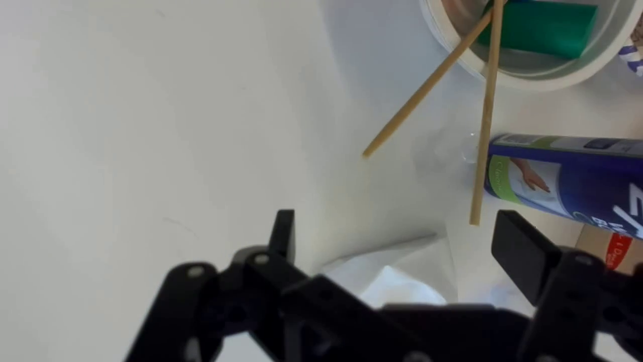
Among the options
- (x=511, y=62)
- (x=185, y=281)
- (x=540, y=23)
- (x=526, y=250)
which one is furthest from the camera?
(x=511, y=62)

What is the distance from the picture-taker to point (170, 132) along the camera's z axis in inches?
9.27

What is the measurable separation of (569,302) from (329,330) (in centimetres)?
5.8

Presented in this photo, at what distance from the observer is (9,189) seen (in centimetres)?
22.2

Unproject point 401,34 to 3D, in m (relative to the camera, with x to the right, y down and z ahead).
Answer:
(0.054, -0.104, 0.259)

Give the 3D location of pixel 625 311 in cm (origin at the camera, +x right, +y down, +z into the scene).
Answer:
(9.2, 3.9, 11.2)

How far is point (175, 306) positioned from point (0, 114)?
206 mm

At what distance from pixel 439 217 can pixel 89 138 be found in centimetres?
24.8

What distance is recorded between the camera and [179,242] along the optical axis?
0.247 meters

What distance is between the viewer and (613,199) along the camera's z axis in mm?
188

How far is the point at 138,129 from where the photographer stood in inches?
9.11

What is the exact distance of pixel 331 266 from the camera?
0.273m

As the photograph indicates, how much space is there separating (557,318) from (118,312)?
0.257m

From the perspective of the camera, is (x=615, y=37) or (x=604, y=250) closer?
(x=615, y=37)

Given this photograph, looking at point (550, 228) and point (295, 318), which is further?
point (550, 228)

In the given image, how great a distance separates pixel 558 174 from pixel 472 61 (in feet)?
0.278

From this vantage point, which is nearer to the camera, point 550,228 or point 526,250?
point 526,250

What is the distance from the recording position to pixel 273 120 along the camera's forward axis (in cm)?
24.8

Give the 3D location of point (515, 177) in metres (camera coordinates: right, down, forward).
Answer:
(0.132, -0.004, 0.253)

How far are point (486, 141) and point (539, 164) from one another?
58 mm

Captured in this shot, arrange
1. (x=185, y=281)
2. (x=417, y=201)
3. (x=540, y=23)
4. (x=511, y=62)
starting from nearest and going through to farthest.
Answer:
(x=185, y=281)
(x=540, y=23)
(x=511, y=62)
(x=417, y=201)

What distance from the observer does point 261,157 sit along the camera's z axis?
9.86 inches

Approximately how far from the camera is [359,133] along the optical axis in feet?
0.864
